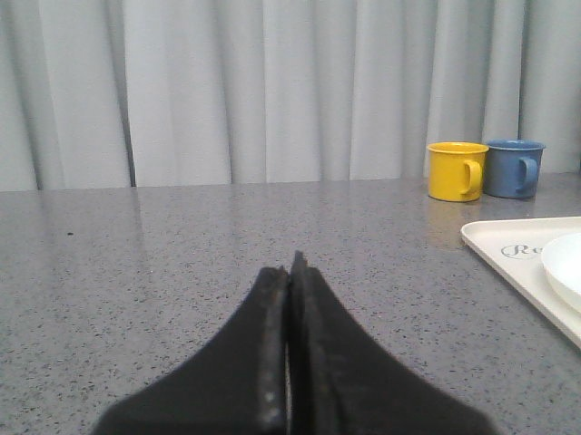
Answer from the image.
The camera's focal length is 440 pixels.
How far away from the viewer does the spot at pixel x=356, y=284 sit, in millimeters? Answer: 372 mm
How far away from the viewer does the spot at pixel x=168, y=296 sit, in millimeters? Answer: 363 mm
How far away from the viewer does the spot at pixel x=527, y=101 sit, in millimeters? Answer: 712 mm
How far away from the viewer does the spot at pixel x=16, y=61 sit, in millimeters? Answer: 666 mm
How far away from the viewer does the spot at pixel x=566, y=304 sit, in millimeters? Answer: 325 mm
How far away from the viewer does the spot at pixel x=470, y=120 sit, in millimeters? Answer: 710 mm
